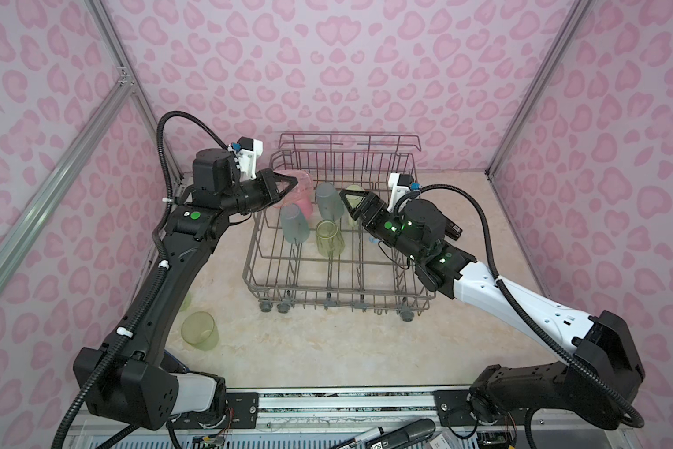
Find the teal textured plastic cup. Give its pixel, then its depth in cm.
(330, 205), 101.1 cm
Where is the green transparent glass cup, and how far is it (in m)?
(330, 244), 0.995 m
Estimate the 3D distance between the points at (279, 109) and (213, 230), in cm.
63.8
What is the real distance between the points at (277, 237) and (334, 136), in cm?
40.1
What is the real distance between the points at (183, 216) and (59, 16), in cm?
58.7
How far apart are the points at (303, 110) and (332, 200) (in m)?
0.314
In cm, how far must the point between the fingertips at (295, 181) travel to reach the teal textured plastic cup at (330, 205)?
31.1
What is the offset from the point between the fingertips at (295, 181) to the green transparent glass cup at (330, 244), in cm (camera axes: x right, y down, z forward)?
8.6, 17.3, 27.6
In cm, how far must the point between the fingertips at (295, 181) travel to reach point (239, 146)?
14.0
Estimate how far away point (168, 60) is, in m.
0.931
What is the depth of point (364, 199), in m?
0.661
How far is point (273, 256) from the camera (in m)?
0.977
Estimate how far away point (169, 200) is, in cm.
58.7
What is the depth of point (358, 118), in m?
1.092
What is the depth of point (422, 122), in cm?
110.0
